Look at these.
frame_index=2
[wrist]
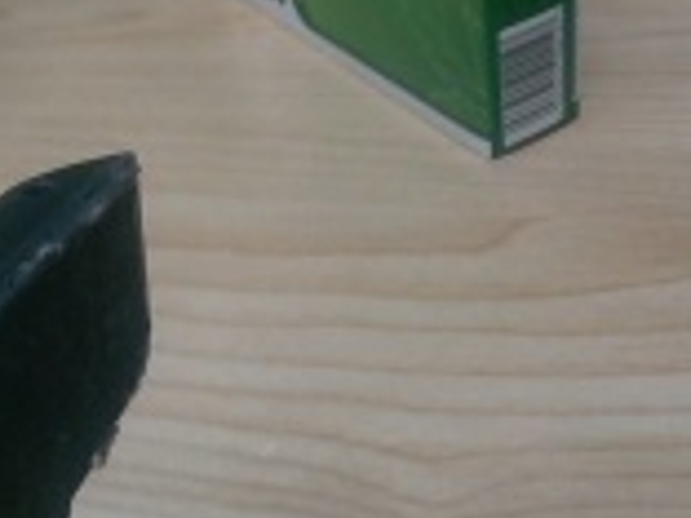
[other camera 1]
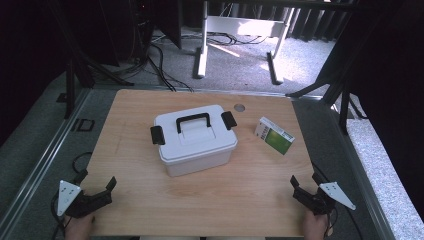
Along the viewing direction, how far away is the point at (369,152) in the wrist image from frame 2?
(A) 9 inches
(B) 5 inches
(A)
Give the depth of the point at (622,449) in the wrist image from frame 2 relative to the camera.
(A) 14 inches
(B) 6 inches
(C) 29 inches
(B)
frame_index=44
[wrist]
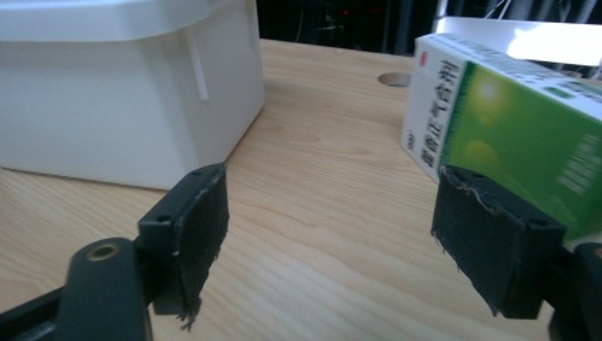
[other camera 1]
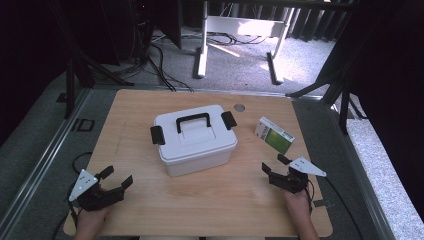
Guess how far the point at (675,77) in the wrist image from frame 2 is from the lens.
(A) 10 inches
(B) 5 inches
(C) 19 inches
(A)
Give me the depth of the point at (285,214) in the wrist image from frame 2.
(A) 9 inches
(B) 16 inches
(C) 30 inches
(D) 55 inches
(A)
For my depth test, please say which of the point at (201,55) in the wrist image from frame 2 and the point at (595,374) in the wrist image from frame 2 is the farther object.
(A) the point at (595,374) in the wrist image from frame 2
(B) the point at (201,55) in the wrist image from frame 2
(B)
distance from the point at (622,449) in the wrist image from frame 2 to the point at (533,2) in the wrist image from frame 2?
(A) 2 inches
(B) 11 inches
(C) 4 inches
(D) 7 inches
(C)
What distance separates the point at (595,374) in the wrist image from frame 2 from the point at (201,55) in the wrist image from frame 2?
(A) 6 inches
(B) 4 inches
(A)
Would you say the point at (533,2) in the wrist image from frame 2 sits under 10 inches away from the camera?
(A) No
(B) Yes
(B)
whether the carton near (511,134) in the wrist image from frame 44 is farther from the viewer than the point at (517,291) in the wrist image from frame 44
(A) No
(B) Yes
(B)
